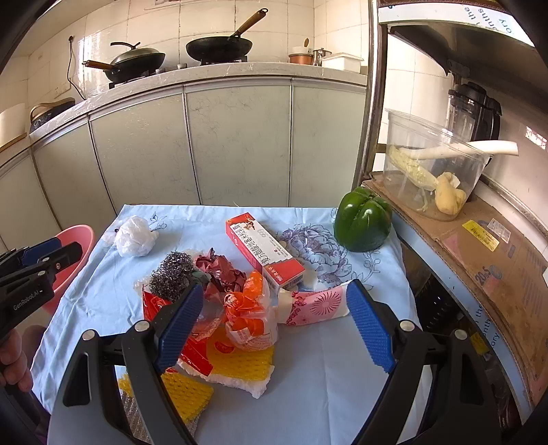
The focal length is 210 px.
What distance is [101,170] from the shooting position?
612 millimetres

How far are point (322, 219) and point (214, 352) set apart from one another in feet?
0.855

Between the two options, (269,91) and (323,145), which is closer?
(269,91)

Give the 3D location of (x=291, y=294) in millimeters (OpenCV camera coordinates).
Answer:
(18, 70, 207)

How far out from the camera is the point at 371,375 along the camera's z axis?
0.157m

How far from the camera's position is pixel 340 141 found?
0.878 meters

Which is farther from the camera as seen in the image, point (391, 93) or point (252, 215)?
point (391, 93)

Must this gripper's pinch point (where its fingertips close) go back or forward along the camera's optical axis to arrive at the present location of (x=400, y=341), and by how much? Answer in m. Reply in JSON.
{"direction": "back", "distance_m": 0.065}

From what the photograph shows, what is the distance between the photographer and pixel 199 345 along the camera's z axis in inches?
5.06

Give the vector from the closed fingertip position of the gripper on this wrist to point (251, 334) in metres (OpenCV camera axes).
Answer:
(-0.019, 0.047, 0.018)

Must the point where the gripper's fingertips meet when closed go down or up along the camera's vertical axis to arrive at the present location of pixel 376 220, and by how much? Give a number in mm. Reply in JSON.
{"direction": "up", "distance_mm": 43}

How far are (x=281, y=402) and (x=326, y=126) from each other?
918 mm

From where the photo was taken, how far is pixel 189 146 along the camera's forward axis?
70.2cm

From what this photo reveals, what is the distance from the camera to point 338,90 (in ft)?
2.380

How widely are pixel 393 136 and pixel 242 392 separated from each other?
448mm

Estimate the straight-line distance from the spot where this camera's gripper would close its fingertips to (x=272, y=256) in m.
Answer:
0.134

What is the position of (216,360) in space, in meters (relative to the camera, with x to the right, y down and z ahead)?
(-0.050, 0.118, 0.153)

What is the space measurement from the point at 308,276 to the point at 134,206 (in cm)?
38.1

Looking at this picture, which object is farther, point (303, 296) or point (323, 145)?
point (323, 145)

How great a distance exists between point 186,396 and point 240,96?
0.808 metres

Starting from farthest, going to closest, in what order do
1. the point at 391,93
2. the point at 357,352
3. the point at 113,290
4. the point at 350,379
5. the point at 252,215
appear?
the point at 391,93, the point at 252,215, the point at 113,290, the point at 357,352, the point at 350,379

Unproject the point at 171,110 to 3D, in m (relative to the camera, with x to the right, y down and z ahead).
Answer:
(-0.363, -0.406, 0.598)

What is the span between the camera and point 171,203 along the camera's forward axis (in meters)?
0.812

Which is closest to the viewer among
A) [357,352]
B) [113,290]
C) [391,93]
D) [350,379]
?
[350,379]

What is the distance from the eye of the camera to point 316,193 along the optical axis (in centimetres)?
101.3

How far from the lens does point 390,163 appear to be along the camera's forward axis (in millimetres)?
372

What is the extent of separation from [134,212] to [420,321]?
2.776 ft
